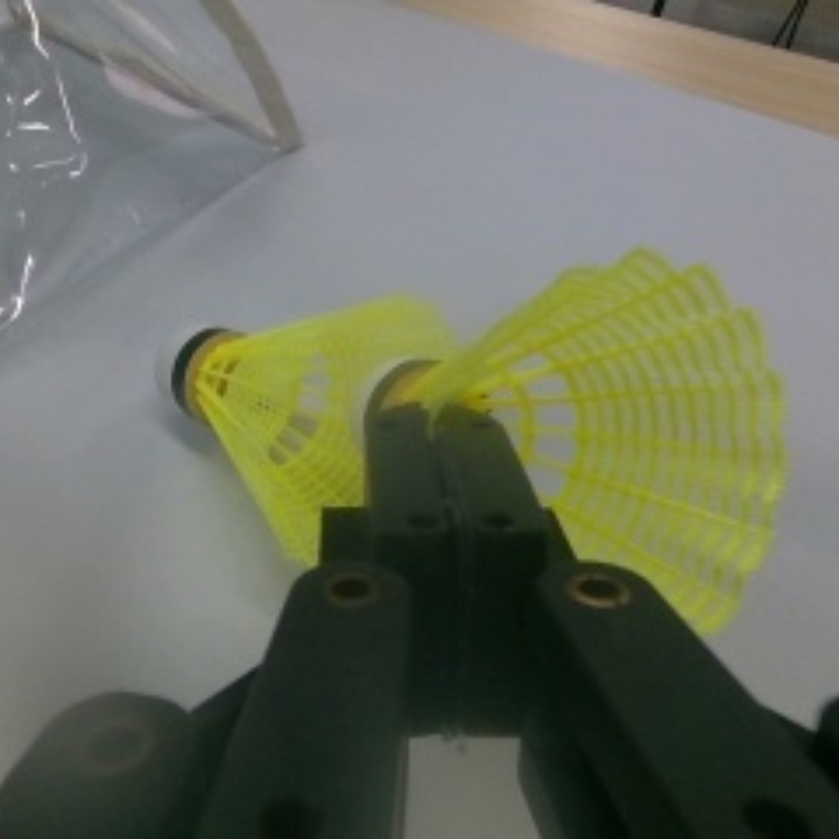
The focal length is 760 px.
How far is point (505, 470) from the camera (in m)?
0.100
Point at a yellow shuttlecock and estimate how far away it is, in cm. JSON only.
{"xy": [274, 386], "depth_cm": 18.4}
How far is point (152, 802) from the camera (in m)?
0.052
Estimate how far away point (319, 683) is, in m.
0.062
